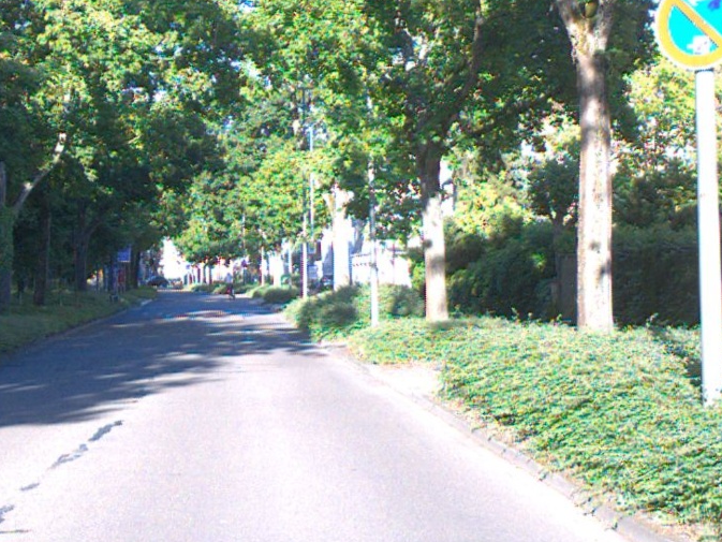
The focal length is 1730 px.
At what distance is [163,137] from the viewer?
65.1 meters

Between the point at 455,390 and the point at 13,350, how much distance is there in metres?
19.3

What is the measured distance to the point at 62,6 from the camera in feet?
162

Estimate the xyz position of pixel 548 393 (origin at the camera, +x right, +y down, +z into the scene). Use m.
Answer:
(1.57, 0.98, 14.64)

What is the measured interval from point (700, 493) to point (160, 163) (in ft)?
182

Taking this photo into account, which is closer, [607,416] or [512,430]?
[607,416]

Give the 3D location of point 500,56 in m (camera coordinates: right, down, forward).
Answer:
(2.44, -3.58, 30.47)

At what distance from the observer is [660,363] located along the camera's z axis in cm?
1341

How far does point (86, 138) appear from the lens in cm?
5173

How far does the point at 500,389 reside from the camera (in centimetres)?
1692

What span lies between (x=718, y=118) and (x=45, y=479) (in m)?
34.8

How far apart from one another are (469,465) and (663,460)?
315 centimetres

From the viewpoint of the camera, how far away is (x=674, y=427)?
11.1m

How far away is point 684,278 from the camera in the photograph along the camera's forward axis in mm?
30446

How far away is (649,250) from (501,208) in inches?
950

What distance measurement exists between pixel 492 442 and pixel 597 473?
147 inches

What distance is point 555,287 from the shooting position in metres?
41.4

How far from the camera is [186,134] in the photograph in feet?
255

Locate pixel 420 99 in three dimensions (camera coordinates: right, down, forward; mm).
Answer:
(1092, -3076, 32610)
